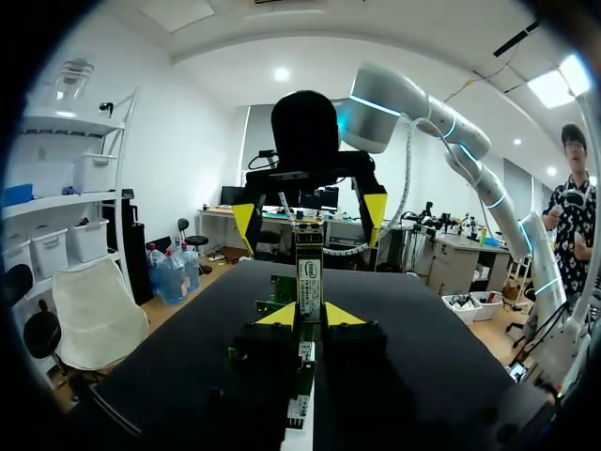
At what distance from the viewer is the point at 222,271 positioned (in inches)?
93.41

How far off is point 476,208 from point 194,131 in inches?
175.74

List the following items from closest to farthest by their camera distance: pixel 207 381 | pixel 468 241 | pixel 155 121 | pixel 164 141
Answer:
pixel 207 381 < pixel 155 121 < pixel 164 141 < pixel 468 241

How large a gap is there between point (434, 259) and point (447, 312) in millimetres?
1728

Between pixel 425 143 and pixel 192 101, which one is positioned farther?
pixel 425 143

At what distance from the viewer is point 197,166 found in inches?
95.07

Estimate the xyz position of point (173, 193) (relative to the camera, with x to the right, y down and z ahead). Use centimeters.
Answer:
(-171.3, -46.0, 202.4)

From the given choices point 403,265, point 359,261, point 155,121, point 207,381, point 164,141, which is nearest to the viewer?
point 207,381

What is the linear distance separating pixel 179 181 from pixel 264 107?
6.427 ft

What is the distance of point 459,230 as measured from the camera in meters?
2.407

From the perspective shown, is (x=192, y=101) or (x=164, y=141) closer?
(x=164, y=141)

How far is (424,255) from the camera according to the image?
7.051 ft

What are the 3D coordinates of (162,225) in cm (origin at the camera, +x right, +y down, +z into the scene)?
(-176.5, -4.6, 190.2)

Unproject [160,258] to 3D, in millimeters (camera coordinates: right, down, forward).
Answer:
(-1378, 268, 1426)

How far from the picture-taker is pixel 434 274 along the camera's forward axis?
1797 mm

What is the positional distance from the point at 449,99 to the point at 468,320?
2.617 metres

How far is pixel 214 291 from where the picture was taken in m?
0.460

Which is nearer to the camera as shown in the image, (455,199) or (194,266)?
(194,266)

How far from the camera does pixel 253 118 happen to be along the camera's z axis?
300.8cm

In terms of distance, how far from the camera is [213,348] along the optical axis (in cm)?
26.6

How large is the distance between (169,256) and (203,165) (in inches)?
65.03

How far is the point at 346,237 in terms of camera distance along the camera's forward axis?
2937 millimetres

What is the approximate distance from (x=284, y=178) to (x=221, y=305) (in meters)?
0.350
